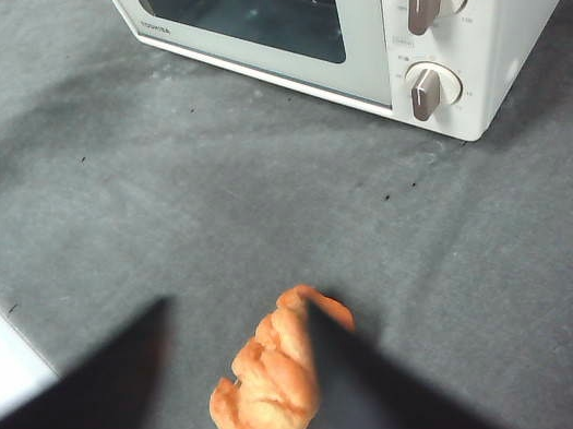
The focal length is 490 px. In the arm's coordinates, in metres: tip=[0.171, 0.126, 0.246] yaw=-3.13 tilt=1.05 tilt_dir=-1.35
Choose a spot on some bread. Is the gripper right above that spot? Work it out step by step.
Bread: pixel (263, 410)
Going straight down, the gripper lands: below the picture
Offset right in the picture ≈ -0.048 m
Offset up in the picture ≈ 0.019 m
Picture right, in the arm's axes = (cos(yaw), sin(yaw)) = (cos(-3.13), sin(-3.13)) = (-1.000, -0.012)
Picture up, in the arm's axes = (-sin(yaw), cos(yaw)) = (0.012, -1.000)
Move = offset right · picture right + offset up · picture up = -0.048 · (-1.000, -0.012) + 0.019 · (0.012, -1.000) = (0.048, -0.018) m
Target = tip + move = (0.171, 0.126) + (0.048, -0.018) = (0.219, 0.108) m
Distance to move = √(0.048² + (-0.018)²) = 0.051 m
Lined up (within 0.02 m)? 0.051 ≥ 0.02, so no
